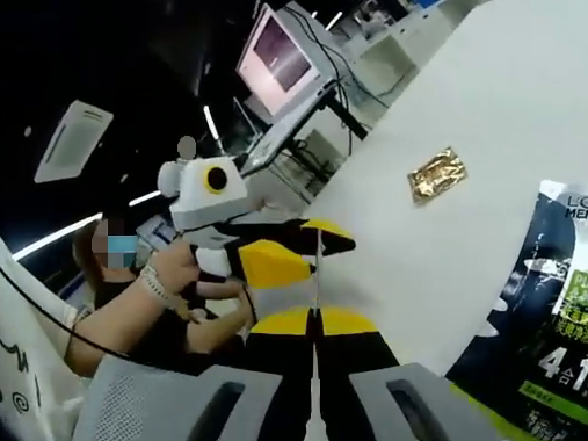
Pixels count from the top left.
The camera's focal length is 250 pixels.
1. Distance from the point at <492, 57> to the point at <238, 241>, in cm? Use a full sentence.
Between the point at <238, 241> and the point at <492, 57>, the distance is 47.3 cm.
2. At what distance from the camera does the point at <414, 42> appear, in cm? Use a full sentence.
The point at <414, 42> has a depth from the camera of 184.8 cm.
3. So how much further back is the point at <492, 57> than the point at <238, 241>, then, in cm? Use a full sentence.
The front-to-back separation from the point at <238, 241> back to the point at <492, 57> is 6.4 cm.
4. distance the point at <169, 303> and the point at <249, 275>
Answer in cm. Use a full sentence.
The distance from the point at <169, 303> to the point at <249, 275> is 17.9 cm.
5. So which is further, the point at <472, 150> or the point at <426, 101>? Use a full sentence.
Between the point at <472, 150> and the point at <426, 101>, the greater distance from the camera belongs to the point at <426, 101>.
